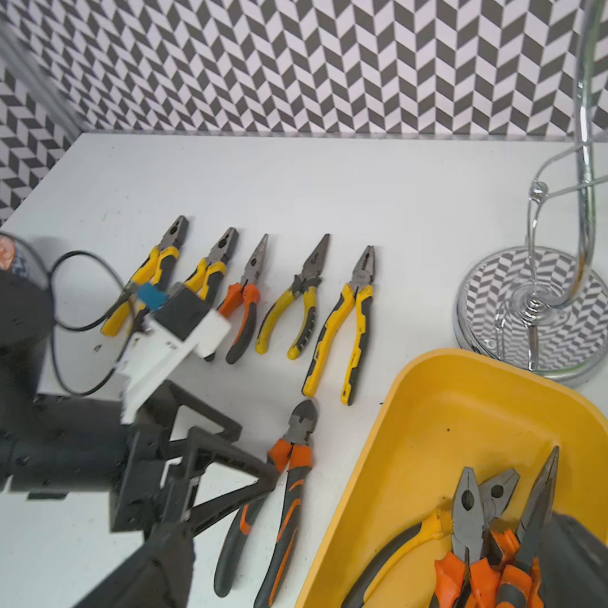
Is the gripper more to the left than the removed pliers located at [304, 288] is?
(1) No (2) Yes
1
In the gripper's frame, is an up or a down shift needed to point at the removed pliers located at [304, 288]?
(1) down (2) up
1
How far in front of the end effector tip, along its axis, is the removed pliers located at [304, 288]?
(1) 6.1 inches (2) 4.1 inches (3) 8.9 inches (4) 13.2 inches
4
